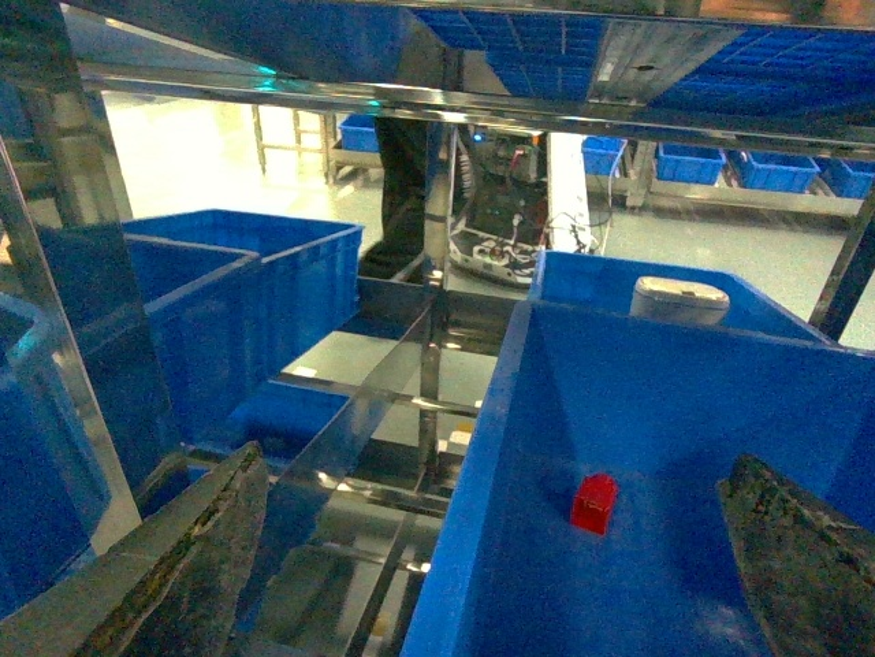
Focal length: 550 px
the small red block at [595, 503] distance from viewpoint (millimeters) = 482
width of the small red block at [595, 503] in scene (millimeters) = 34
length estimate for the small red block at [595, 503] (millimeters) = 57
